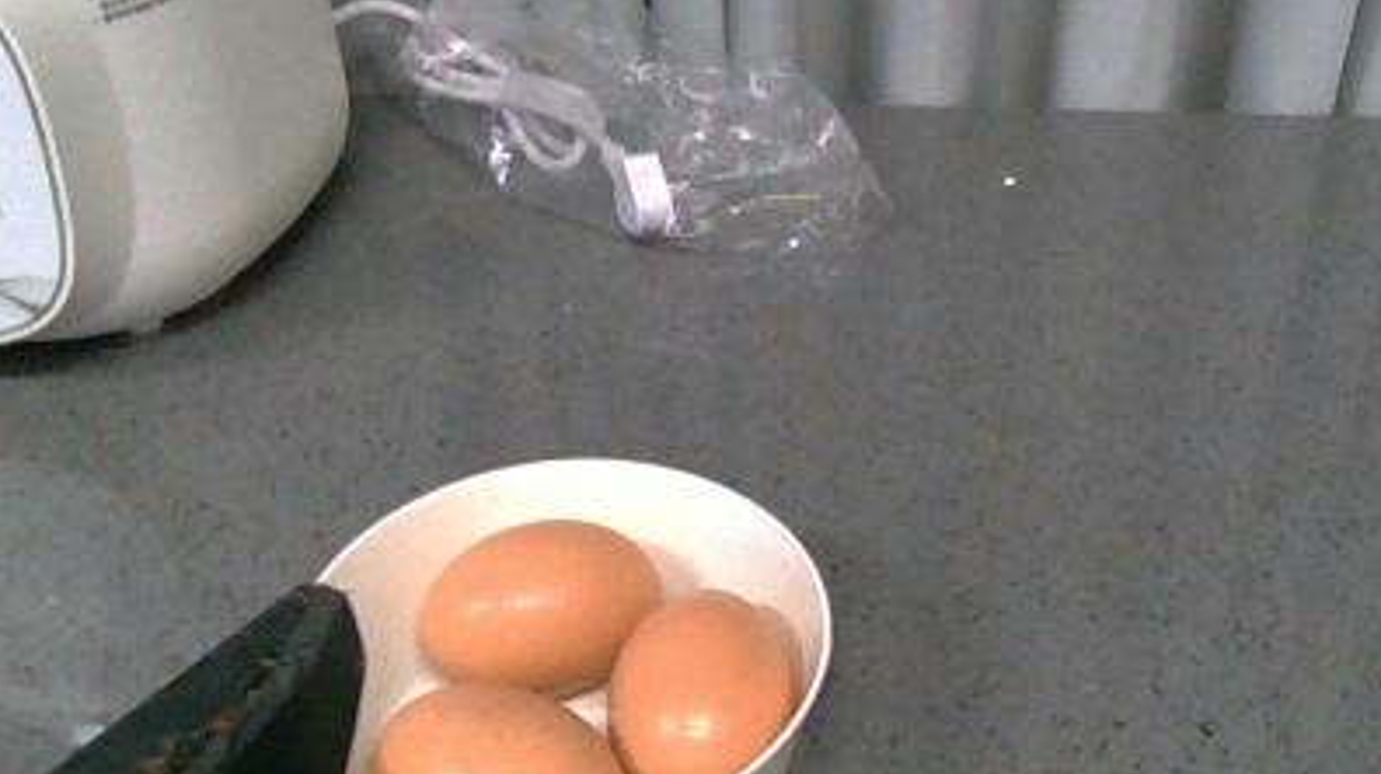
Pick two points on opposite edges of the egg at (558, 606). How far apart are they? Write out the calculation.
Physical size ≈ 5.1 cm
Endpoints: (431, 587), (641, 619)
Apparent size = √((641 − 431)² + (619 − 587)²) = 212 px
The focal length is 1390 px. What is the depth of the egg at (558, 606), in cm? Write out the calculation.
Depth = focal length × physical size ÷ apparent size = 1390 × 5.1 ÷ 212 = 33.4 cm
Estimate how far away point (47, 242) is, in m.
0.43
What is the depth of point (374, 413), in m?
0.45
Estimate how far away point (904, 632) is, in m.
0.37
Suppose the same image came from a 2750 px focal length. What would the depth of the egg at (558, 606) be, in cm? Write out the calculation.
Depth = focal length × physical size ÷ apparent size = 2750 × 5.1 ÷ 212 = 66.2 cm
